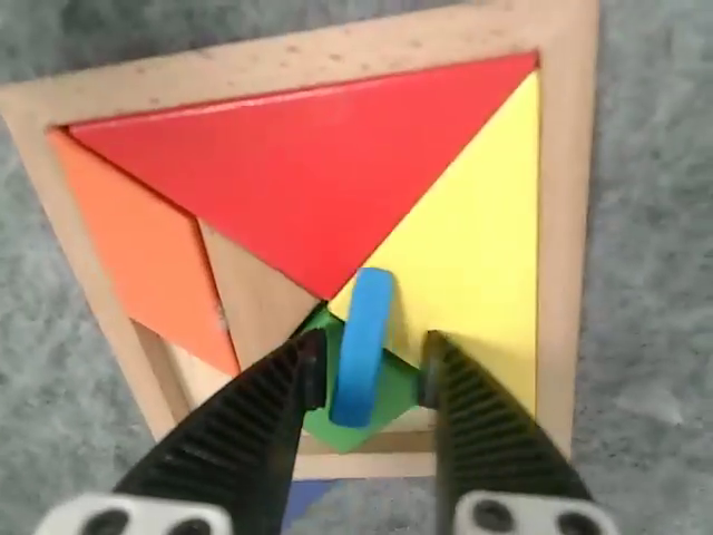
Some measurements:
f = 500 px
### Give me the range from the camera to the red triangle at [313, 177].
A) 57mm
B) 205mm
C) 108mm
C) 108mm

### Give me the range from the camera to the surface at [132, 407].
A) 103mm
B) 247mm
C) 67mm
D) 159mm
D) 159mm

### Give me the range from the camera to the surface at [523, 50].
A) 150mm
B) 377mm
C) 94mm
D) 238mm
C) 94mm

